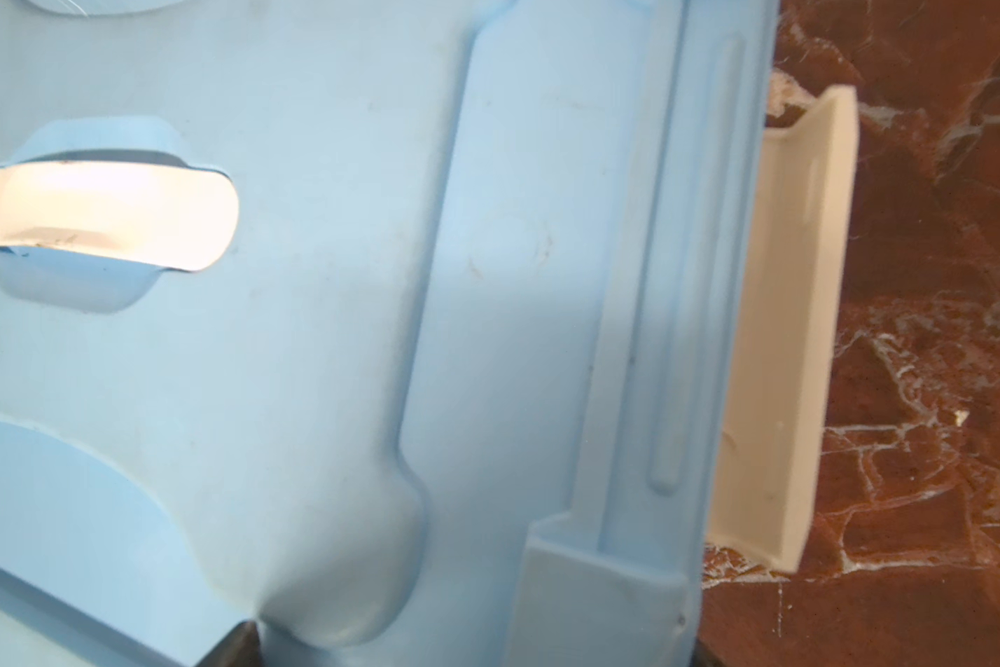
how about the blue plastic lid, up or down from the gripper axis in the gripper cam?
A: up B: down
A
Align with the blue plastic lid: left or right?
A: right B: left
B
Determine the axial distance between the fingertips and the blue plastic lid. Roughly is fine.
17mm.
